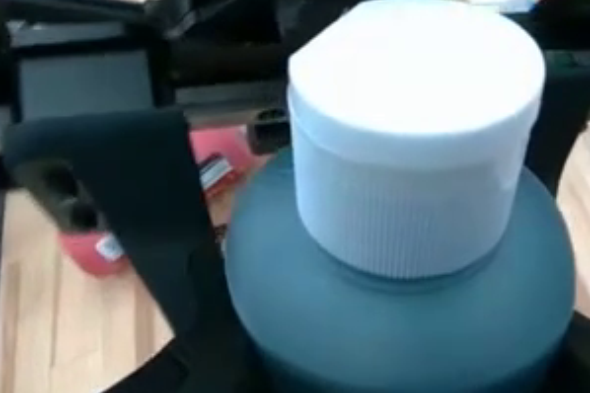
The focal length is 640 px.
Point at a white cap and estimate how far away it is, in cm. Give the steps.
Location: (419, 76)
Edges: (293, 138), (527, 138)
Apparent span = 527 − 293 = 234 px
Physical span ≈ 2.5 cm
Depth = focal length × physical span / apparent span = 640 × 2.5 / 234 = 6.8 cm
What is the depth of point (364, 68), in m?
0.07
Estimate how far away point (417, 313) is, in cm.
7.3
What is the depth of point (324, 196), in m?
0.07
